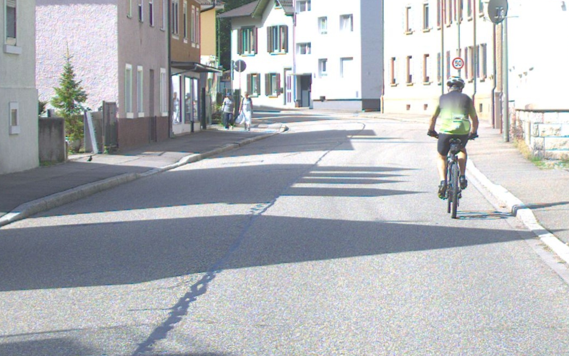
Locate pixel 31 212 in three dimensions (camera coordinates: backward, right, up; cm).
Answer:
(-2590, -348, -46)

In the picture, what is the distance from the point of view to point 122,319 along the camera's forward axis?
12802 mm

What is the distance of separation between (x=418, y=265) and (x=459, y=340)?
507 centimetres

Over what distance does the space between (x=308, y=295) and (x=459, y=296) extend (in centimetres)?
115

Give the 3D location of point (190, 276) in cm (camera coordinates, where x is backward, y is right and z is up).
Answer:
(-1562, -78, -81)

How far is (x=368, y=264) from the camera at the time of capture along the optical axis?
16759 millimetres

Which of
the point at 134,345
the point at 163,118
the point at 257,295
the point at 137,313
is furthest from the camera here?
the point at 163,118

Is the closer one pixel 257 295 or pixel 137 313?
pixel 137 313

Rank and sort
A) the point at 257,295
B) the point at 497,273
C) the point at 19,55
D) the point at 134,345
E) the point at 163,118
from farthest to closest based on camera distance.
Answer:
the point at 163,118 > the point at 19,55 > the point at 497,273 > the point at 257,295 > the point at 134,345

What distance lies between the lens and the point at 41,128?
3699 centimetres

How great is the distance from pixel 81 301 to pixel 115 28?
3511cm

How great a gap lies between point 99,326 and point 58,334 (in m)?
0.33

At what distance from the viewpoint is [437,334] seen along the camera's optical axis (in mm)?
11881

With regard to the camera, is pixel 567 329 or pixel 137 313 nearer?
pixel 567 329

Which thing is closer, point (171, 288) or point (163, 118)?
point (171, 288)

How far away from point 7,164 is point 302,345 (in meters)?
23.2

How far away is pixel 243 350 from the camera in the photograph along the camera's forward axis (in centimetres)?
1101

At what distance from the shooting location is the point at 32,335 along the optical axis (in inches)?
479

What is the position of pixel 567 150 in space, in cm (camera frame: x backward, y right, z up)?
(-3929, 598, 57)

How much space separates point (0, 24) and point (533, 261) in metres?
18.3

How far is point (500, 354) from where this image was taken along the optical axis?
1110 centimetres

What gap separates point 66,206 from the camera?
2798 cm

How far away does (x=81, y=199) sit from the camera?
2933 cm
